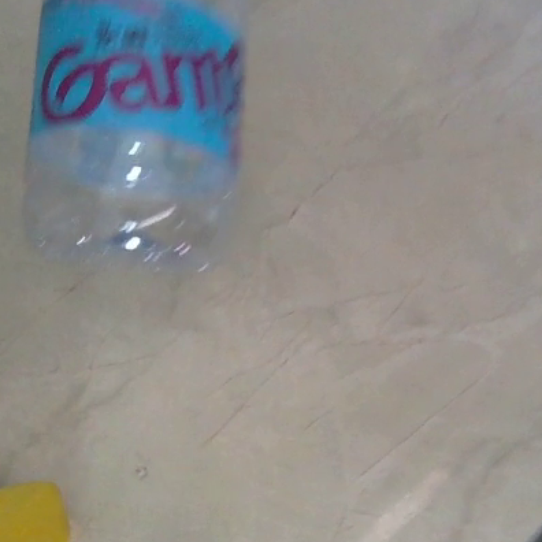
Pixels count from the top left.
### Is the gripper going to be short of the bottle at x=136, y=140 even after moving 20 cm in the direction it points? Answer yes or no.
no

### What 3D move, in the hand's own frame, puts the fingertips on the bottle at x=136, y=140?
left: 6.0 cm, up: 4.6 cm, forward: 10.2 cm

